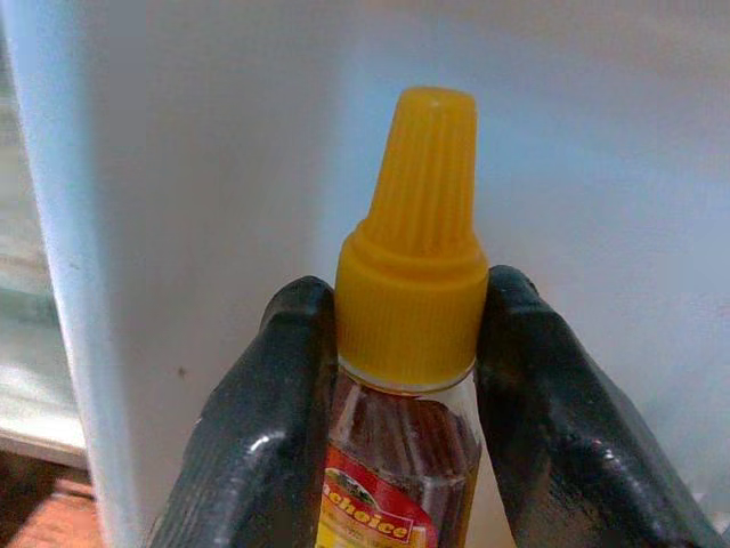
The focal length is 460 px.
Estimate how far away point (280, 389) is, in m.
0.062
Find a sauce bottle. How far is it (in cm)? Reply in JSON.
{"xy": [404, 453], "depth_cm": 8.8}
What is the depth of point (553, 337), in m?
0.069
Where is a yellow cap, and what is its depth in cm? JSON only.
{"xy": [412, 271], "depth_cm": 7.3}
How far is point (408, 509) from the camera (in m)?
0.091
